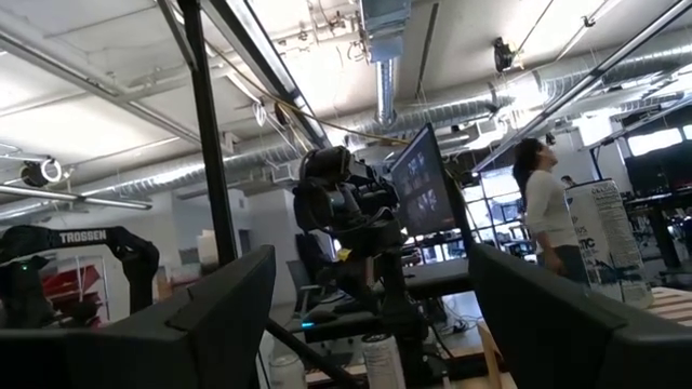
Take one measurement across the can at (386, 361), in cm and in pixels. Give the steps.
True size ≈ 5.1 cm
Edges: (365, 365), (399, 359)
Size in the image = √((399 - 365)² + (365 - 359)²) = 35 px
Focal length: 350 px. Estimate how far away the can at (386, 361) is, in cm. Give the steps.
Distance from the camera = focal length · true size / size in the image = 350 · 5.1 / 35 = 51.0 cm
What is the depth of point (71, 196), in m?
4.496
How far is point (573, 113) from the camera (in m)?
4.929
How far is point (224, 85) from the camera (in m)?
3.613
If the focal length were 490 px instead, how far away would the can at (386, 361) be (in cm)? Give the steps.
Distance from the camera = focal length · true size / size in the image = 490 · 5.1 / 35 = 71.4 cm
